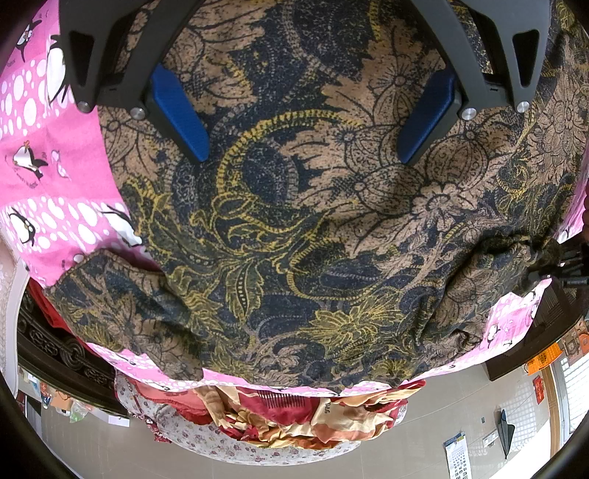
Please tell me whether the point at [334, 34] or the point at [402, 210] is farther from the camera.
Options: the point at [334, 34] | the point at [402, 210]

the point at [402, 210]

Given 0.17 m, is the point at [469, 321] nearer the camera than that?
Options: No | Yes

No

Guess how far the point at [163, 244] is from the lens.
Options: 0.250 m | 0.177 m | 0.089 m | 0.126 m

0.126 m

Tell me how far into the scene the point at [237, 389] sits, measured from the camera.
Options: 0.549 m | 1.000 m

0.549 m

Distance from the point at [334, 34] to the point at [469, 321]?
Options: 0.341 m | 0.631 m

0.341 m

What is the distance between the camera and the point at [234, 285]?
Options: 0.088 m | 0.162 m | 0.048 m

0.162 m

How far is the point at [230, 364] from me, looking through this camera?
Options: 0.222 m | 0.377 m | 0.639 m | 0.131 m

0.222 m

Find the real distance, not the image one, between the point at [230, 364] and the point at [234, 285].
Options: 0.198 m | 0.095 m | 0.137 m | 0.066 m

0.137 m

